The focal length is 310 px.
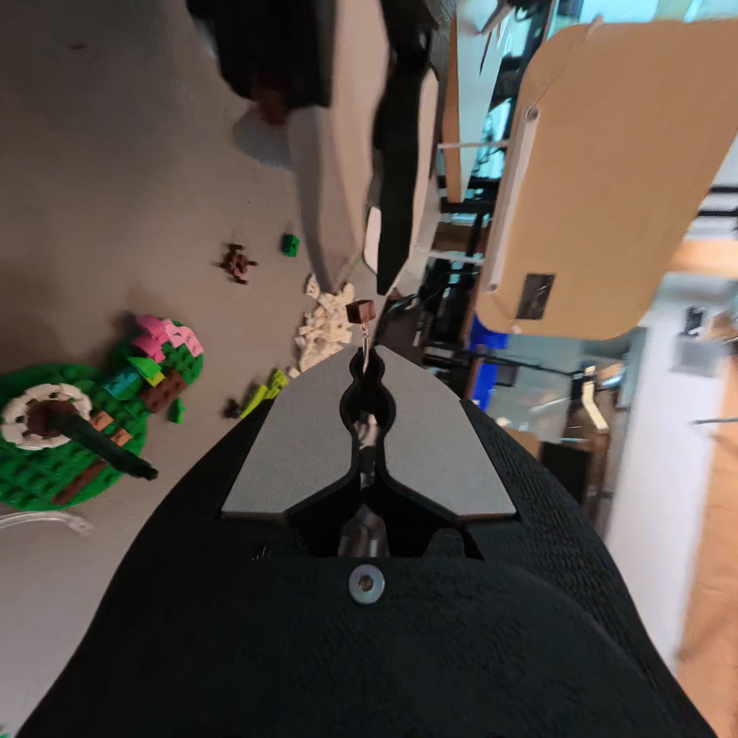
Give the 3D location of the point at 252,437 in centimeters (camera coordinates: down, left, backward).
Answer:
(1.8, 3.1, -8.2)

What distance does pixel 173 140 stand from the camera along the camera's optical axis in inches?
6.64

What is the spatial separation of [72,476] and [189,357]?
0.081 m

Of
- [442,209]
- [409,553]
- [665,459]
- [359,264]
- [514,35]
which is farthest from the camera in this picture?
[665,459]

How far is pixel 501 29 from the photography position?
0.660m

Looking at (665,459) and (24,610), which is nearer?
(24,610)

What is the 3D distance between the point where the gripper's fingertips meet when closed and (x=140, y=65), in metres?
0.175

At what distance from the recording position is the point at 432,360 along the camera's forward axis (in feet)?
6.881

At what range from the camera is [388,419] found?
3.55 inches

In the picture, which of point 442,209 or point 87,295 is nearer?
point 87,295

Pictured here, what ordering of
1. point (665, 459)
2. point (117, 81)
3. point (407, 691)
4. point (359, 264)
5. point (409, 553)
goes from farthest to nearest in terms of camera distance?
point (665, 459) > point (409, 553) > point (359, 264) > point (117, 81) > point (407, 691)

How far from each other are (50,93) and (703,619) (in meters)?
4.642

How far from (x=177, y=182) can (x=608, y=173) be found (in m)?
0.456

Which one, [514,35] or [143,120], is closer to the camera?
[143,120]

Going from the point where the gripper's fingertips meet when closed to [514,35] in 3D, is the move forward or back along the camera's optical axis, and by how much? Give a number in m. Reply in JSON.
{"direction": "forward", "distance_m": 2.436}

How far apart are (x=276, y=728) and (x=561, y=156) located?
0.501 meters

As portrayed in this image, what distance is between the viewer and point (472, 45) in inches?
19.18

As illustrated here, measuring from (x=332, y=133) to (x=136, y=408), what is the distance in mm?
170

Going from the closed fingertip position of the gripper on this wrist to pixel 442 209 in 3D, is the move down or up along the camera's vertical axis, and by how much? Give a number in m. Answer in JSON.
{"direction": "up", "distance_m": 0.370}

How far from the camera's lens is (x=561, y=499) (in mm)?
67

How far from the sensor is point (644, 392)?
10.688ft

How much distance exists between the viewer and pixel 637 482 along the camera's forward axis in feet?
10.241

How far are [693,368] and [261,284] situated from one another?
4.441 metres

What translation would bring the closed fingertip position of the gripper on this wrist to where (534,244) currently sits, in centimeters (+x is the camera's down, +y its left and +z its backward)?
(-16.0, -22.4, -27.4)

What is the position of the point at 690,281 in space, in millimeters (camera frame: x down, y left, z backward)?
(-925, -3400, -3274)

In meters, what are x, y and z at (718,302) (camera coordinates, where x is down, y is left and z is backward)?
(-0.680, -3.560, -3.156)

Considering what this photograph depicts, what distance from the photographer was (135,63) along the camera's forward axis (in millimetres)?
146
